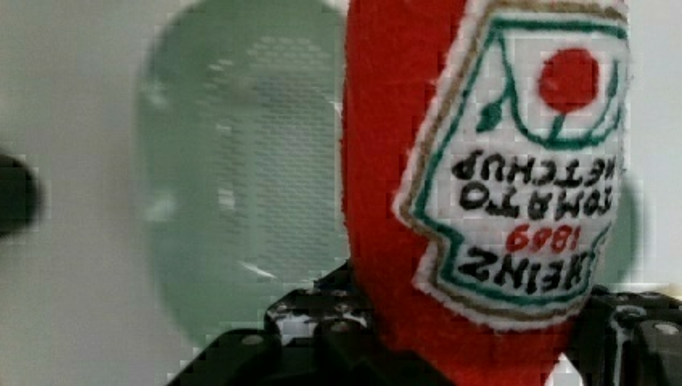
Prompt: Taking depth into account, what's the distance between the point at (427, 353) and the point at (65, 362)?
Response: about 0.346 m

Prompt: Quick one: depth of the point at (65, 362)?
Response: about 0.364 m

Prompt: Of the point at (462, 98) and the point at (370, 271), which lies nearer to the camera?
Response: the point at (462, 98)

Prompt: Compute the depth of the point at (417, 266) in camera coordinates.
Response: about 0.108 m

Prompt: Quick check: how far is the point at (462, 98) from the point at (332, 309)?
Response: about 0.058 m

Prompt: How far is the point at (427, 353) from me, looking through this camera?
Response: about 0.117 m

